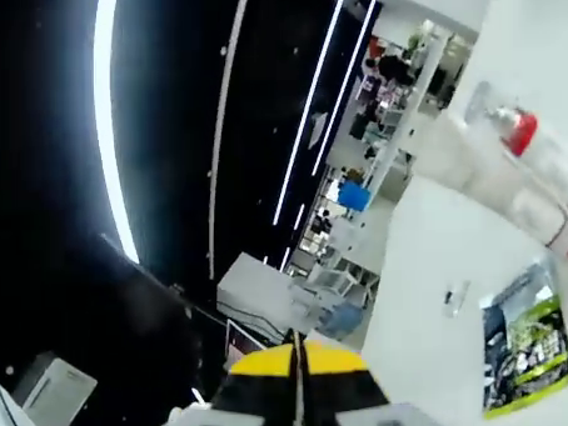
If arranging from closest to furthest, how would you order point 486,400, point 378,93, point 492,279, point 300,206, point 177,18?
point 486,400 < point 492,279 < point 177,18 < point 378,93 < point 300,206

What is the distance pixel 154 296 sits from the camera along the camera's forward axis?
593 millimetres

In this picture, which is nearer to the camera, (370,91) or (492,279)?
(492,279)

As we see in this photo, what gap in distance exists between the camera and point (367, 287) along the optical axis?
137.41 inches

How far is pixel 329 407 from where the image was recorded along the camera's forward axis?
5.7cm

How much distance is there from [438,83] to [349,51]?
302.6 centimetres

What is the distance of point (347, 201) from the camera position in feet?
9.925

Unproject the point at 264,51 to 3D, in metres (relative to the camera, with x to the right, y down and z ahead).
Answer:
(-0.278, -2.103, 2.948)

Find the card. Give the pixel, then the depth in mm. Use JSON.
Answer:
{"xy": [452, 295], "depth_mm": 343}

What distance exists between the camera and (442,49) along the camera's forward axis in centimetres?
160.5

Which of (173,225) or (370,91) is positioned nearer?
(173,225)

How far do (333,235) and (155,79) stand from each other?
8.802ft

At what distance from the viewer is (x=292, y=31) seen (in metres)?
3.141

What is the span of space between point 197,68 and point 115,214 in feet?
5.064

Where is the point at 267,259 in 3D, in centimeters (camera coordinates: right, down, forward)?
(-40.7, 109.6, 617.3)

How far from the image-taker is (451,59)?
2.193 metres

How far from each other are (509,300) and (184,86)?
105.19 inches

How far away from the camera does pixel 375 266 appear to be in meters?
2.996
